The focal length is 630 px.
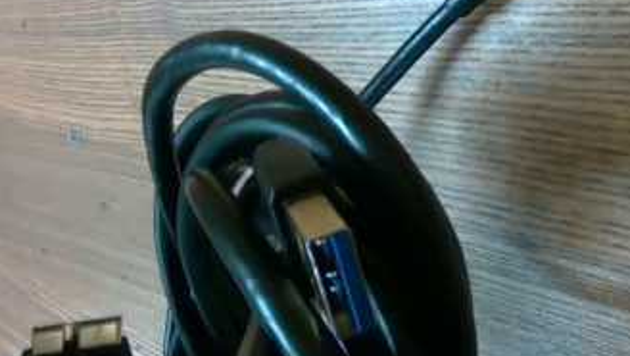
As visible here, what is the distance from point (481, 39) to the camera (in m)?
0.160

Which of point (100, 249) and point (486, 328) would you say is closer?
point (486, 328)

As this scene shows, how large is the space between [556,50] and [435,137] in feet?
0.153

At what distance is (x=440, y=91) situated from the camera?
17.5 centimetres

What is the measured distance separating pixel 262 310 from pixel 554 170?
0.328ft

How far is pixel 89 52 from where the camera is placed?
312mm

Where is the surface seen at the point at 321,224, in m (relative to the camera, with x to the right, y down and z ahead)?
(0.001, 0.006, 0.086)

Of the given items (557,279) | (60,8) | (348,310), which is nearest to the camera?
(348,310)

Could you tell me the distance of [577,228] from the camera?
6.14 inches

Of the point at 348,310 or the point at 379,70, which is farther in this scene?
the point at 379,70

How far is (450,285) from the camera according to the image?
9.1 cm

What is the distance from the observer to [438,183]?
18.5 cm

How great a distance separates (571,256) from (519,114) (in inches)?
1.62

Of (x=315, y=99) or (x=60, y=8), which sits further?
(x=60, y=8)

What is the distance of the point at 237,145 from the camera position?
112mm

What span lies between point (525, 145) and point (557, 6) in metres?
0.037

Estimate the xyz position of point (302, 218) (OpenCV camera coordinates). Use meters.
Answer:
(-0.001, 0.006, 0.087)

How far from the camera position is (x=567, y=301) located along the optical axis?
0.540 feet

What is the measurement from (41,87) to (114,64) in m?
0.084

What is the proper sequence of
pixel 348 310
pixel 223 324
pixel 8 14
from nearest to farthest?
pixel 348 310 → pixel 223 324 → pixel 8 14

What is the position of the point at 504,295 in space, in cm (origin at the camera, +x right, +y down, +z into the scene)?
(5.7, 3.5, 18.0)

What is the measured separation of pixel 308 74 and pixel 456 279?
0.039 meters

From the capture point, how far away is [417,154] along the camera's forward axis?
188 mm
